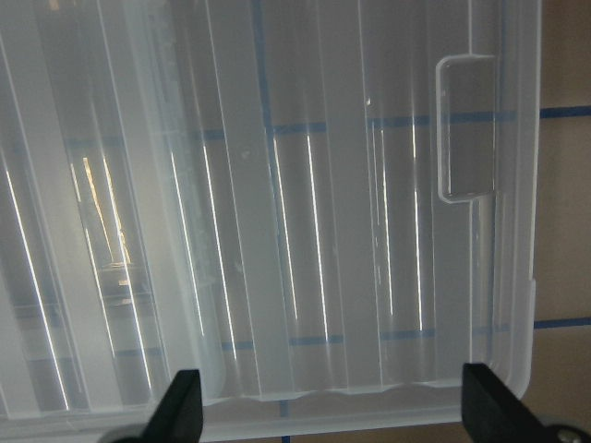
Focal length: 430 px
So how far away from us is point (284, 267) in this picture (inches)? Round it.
19 inches
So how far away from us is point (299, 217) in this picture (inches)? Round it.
18 inches
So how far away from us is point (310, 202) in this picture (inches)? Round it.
18 inches
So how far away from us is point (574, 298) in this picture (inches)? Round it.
19 inches
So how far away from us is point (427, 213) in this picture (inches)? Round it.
18 inches
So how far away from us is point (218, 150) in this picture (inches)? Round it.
17 inches
